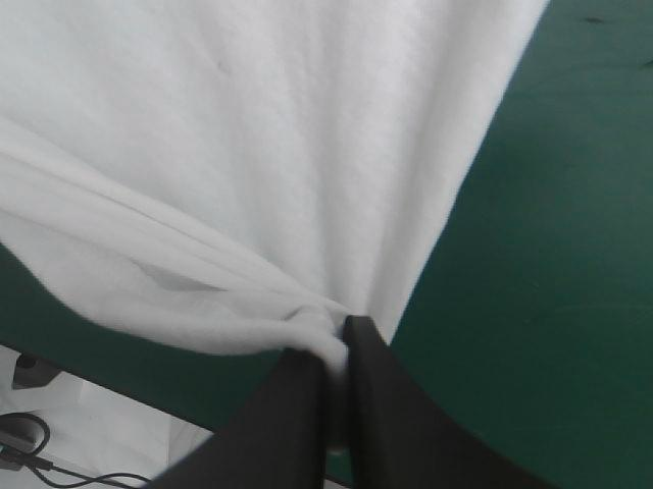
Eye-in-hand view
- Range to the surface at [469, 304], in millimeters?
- That's 164mm.
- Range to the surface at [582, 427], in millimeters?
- That's 179mm.
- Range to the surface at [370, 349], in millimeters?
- That's 99mm.
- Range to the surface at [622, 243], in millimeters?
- That's 149mm.
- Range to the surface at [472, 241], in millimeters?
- That's 155mm.
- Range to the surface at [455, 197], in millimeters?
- That's 149mm.
